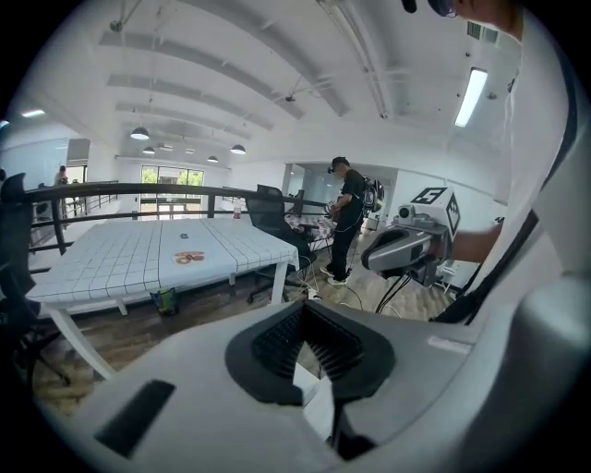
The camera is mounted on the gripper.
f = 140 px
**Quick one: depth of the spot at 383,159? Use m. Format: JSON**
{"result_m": 2.74}

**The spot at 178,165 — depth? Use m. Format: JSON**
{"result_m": 4.30}

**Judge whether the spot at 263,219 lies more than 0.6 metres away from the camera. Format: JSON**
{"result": true}

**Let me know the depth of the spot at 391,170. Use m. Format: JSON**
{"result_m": 2.81}

